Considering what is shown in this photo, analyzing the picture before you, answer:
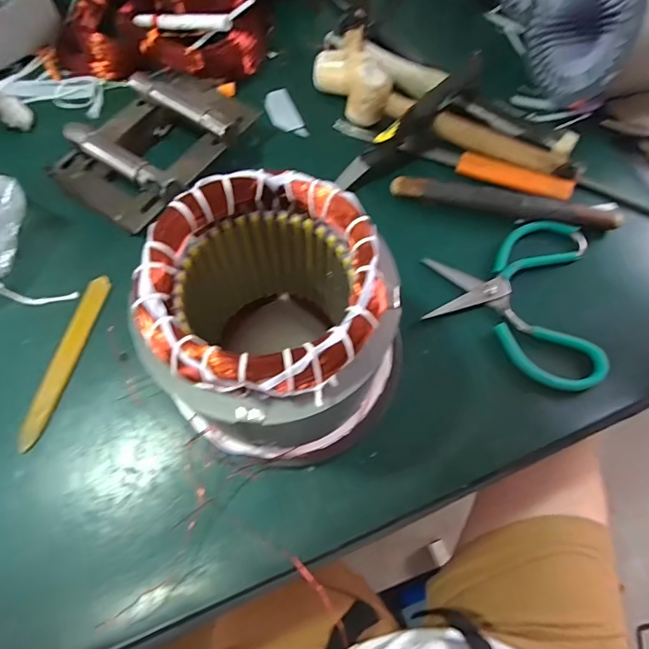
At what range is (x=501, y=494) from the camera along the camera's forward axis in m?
0.590

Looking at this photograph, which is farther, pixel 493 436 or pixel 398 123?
pixel 398 123

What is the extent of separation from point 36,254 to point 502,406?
18.83 inches

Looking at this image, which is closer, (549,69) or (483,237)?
(483,237)

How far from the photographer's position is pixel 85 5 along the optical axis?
1.774ft

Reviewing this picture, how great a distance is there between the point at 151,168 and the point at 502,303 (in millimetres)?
369

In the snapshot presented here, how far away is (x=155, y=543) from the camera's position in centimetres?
32.8

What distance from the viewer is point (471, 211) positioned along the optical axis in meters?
0.451

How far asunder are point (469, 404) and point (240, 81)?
0.487 metres

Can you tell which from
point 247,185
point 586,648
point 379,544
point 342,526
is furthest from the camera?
point 379,544

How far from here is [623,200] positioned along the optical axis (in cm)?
46.7

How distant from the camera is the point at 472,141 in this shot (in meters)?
0.473

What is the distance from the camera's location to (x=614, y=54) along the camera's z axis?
17.57 inches

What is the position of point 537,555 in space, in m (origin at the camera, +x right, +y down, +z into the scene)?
(0.254, 0.275, 0.504)

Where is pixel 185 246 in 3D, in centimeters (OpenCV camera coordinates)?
(-8.5, -4.8, 25.8)

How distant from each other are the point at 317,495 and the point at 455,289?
23.1 cm

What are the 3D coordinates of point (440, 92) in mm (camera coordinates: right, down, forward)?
(128, -257, 469)

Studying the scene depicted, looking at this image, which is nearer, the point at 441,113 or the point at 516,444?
the point at 516,444

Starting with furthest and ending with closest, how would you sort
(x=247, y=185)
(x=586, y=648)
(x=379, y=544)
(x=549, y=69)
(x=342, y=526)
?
(x=379, y=544) → (x=549, y=69) → (x=586, y=648) → (x=342, y=526) → (x=247, y=185)

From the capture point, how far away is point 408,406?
373mm

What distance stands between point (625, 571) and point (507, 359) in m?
1.023

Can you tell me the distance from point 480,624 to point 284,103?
0.640 m

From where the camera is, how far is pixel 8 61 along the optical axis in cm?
54.9
